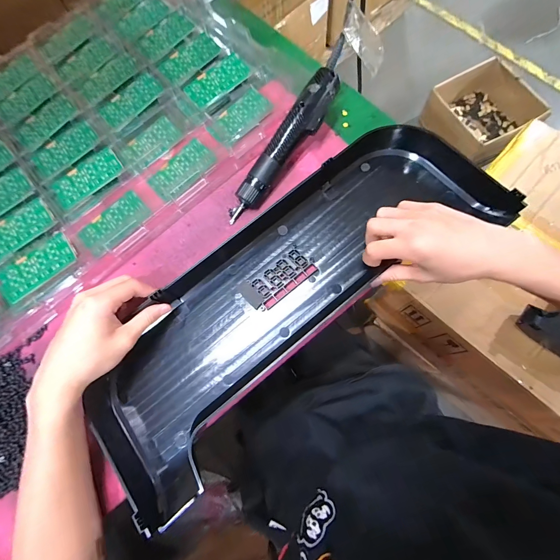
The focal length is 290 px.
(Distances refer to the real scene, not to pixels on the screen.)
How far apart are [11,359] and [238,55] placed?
51.4cm

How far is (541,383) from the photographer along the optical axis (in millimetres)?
518

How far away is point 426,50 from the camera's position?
1.419 meters

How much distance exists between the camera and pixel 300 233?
374 millimetres

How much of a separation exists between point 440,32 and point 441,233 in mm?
1725

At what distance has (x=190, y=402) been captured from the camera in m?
0.328

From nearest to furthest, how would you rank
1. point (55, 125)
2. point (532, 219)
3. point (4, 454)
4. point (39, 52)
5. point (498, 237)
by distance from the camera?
1. point (498, 237)
2. point (4, 454)
3. point (55, 125)
4. point (39, 52)
5. point (532, 219)

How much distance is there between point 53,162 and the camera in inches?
16.44

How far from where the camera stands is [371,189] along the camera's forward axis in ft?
1.281

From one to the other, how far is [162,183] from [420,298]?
0.495 m

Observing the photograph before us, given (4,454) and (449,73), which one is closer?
(4,454)

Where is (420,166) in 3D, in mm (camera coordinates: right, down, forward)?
(177, -144, 372)

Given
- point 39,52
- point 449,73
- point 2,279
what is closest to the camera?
point 2,279

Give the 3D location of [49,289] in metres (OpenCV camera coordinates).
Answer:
(-0.281, 0.011, 0.359)

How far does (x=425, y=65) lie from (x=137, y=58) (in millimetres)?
1502

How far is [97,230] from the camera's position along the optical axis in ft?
1.285

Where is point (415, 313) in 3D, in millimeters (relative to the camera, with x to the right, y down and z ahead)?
(286, 72, 624)

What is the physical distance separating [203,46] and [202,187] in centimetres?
24.0

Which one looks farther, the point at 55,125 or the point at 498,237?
the point at 55,125

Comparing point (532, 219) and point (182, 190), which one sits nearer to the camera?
point (182, 190)

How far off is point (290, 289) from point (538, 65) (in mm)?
1787

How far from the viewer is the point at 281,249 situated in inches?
14.52

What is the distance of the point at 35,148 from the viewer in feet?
1.418
